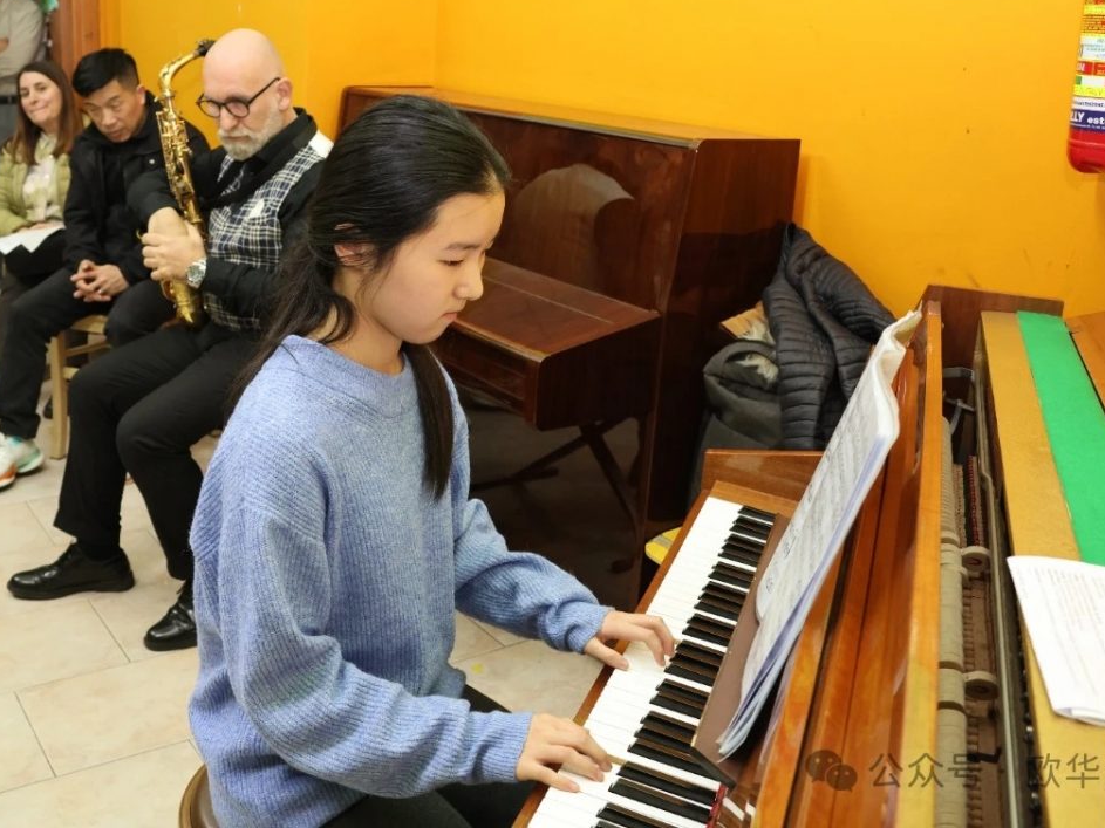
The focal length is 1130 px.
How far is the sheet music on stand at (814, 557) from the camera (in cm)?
98.1
